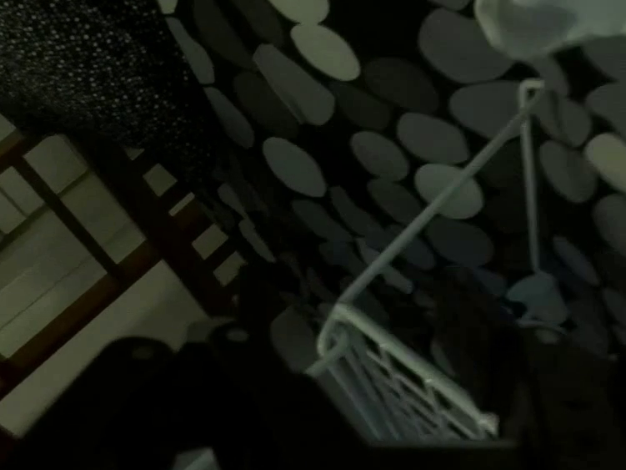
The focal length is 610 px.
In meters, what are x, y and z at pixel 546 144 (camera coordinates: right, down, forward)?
(0.135, -0.053, 0.379)

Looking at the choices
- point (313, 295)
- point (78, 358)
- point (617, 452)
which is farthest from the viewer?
point (78, 358)

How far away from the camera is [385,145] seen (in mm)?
499

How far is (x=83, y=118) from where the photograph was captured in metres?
0.712

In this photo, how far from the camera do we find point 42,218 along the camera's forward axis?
208.8cm

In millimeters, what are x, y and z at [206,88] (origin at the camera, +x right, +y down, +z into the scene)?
(-120, -164, 677)

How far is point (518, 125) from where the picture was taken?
35.8cm

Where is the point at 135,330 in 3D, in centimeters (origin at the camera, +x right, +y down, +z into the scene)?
(-48.2, 25.8, 161.3)

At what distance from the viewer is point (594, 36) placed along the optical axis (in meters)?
0.291

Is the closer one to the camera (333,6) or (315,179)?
(333,6)

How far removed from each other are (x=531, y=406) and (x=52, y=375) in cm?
168.9

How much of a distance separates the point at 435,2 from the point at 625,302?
0.226 m

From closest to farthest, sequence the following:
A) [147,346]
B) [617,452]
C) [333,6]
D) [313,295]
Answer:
1. [617,452]
2. [147,346]
3. [333,6]
4. [313,295]

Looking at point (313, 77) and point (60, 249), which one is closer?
point (313, 77)

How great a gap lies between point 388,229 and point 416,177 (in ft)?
0.358

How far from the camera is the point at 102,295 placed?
125.0cm

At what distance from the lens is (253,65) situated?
551mm

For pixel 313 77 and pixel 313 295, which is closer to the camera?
pixel 313 77

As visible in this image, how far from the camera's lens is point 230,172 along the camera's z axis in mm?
850

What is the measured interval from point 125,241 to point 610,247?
5.890 feet

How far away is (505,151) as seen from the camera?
41.5 centimetres

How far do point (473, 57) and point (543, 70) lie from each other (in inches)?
1.69
